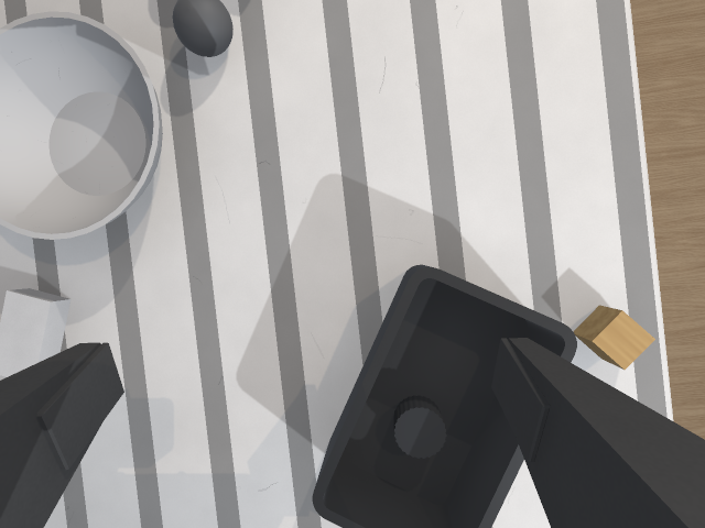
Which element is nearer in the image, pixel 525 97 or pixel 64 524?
pixel 525 97

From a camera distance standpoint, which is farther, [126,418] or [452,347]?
[126,418]

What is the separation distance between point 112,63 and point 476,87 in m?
0.207

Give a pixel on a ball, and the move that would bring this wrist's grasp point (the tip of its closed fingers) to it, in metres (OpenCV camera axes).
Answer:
(203,26), offset (-0.067, -0.152, 0.103)

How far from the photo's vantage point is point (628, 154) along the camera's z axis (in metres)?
0.213

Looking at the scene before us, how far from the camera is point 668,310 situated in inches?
41.87

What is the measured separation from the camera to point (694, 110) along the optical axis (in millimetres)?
1047

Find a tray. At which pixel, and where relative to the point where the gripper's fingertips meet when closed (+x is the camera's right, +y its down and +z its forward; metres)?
(457, 382), offset (0.072, 0.041, 0.120)

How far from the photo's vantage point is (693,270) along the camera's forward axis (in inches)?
41.56

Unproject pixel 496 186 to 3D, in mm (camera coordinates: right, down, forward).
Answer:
(82, -44, 219)

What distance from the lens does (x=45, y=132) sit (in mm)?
237

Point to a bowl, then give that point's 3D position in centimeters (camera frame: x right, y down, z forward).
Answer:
(72, 125), at (-17.2, -8.5, 23.7)

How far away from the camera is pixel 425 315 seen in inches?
8.71

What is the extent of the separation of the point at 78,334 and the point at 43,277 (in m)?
0.043

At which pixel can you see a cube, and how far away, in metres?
[614,336], 0.195 metres

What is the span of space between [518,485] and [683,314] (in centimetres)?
116.9

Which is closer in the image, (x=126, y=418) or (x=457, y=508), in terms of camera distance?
(x=457, y=508)

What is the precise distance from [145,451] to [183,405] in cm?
3.9

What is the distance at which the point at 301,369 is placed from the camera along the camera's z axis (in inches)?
9.11

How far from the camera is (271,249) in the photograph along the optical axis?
23.2cm

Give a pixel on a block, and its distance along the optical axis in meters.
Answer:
[31, 328], 0.230 meters

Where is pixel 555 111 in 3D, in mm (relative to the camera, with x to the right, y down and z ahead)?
(113, -85, 215)
